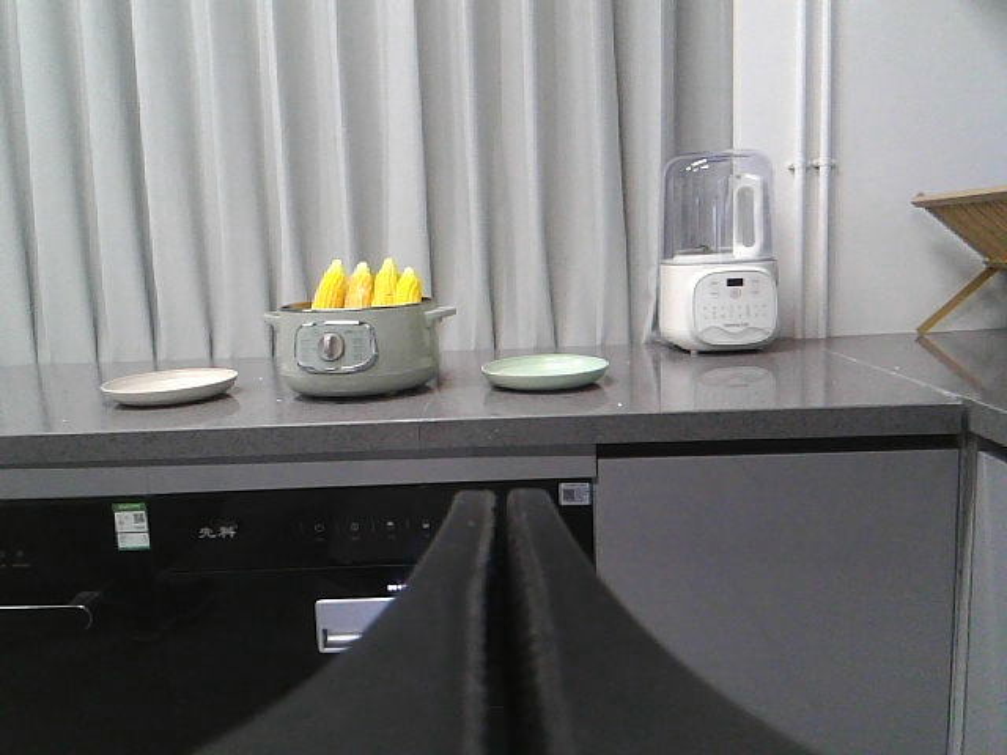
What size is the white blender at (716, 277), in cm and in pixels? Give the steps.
Physical size ≈ 35.4 cm
Endpoints: (712, 153), (719, 350)
Size in the image = √((719 − 712)² + (350 − 153)²) = 197 px
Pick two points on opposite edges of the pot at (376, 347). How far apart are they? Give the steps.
Physical size ≈ 24.0 cm
Endpoints: (275, 350), (438, 346)
Size in the image = √((438 − 275)² + (350 − 346)²) = 163 px
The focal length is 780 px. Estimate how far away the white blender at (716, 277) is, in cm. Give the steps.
Depth = focal length × physical size / size in the image = 780 × 35.4 / 197 = 140.2 cm
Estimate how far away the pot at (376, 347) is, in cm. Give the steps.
Depth = focal length × physical size / size in the image = 780 × 24.0 / 163 = 114.8 cm
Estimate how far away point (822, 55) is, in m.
1.514
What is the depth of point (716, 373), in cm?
123.3
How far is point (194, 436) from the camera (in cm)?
101.2
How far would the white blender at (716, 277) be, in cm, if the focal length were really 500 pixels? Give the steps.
Depth = focal length × physical size / size in the image = 500 × 35.4 / 197 = 89.8 cm
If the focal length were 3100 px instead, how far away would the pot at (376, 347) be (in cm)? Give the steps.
Depth = focal length × physical size / size in the image = 3100 × 24.0 / 163 = 456.4 cm
